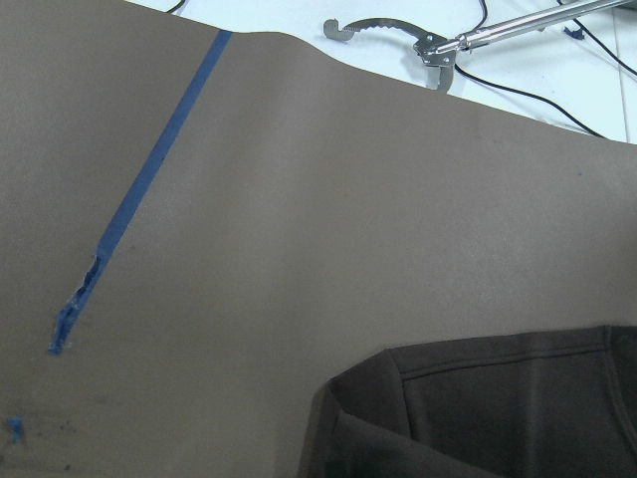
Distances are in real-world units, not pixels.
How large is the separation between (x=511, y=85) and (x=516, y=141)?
0.226 meters

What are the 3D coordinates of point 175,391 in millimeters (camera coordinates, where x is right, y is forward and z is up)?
(-71, 230, -75)

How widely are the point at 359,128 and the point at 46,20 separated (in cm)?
24.3

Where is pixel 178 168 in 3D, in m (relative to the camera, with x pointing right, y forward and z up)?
(-0.088, 0.292, 0.046)

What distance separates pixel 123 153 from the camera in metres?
0.291

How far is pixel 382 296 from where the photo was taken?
269 millimetres

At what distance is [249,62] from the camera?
13.53 inches

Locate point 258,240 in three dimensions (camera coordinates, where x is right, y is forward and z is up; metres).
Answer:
(-0.036, 0.276, 0.001)

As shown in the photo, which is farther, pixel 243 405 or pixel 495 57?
pixel 495 57

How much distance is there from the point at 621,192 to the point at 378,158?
0.587 ft

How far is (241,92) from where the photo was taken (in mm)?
328

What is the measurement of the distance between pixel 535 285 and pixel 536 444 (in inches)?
3.68

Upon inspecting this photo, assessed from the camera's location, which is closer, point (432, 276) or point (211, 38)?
point (432, 276)

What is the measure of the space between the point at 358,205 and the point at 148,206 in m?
0.129

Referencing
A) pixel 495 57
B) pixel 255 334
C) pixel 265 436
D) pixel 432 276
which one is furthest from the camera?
pixel 495 57

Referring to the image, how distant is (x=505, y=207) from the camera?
0.311m

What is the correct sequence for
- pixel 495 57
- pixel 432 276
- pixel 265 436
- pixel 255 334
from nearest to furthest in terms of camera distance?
pixel 265 436 → pixel 255 334 → pixel 432 276 → pixel 495 57

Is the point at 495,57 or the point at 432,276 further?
the point at 495,57

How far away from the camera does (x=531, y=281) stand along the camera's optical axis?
0.288 meters

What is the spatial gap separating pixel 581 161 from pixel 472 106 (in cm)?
9.0

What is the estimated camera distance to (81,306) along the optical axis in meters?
0.243

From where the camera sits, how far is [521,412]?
248 millimetres

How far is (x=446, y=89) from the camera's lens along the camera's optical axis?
1.587ft
